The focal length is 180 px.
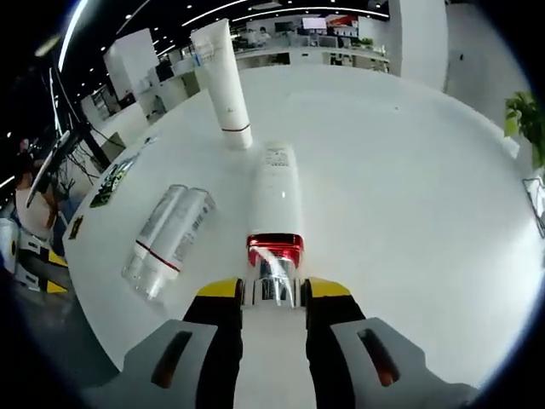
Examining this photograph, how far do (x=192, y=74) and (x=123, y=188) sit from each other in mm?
3870

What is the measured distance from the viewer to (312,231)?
0.513 ft

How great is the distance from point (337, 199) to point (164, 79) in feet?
12.84

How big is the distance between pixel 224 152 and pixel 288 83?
0.38 m

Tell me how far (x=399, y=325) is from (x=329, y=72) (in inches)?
30.62

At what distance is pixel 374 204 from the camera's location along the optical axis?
6.42 inches

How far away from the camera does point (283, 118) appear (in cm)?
30.3

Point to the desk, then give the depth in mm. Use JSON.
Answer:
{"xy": [409, 196], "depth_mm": 161}

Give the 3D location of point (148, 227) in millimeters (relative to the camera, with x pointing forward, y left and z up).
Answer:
(148, 126, -27)

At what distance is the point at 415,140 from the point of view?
0.737 ft

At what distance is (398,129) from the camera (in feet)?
0.81

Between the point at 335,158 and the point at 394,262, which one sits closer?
the point at 394,262

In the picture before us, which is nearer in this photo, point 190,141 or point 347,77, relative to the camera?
point 190,141

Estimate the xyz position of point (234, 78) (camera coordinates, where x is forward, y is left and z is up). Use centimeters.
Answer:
(17.8, 4.7, 14.7)

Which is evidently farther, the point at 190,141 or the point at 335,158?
the point at 190,141

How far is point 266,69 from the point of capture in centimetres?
71.5

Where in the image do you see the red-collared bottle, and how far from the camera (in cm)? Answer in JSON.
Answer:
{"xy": [276, 198], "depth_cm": 12.8}

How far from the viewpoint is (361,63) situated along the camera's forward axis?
3011mm

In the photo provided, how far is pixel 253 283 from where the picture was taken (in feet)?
0.29
